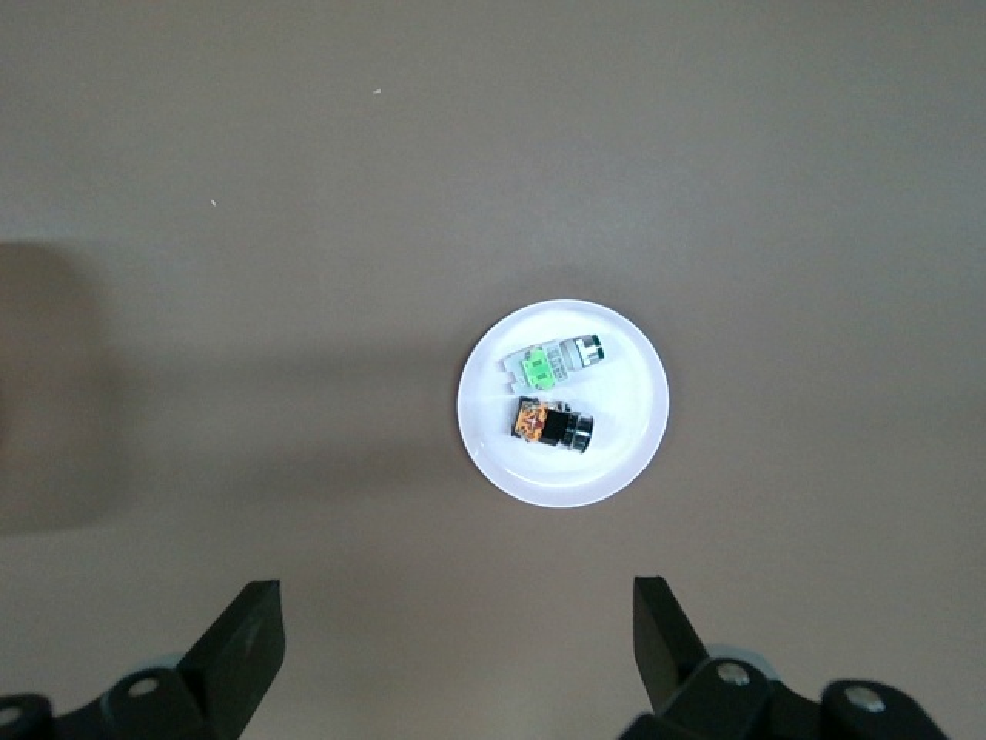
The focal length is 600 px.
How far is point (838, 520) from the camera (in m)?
0.557
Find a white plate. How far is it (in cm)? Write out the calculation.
Position in the image: (621, 392)
Opposite edges: (458, 403), (667, 403)
Span in the image = 667 - 458 = 209 px
Physical span ≈ 18.4 cm
Depth = focal length * physical span / span in the image = 600 * 18.4 / 209 = 52.8 cm
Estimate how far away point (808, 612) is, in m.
0.570
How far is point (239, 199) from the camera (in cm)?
50.0
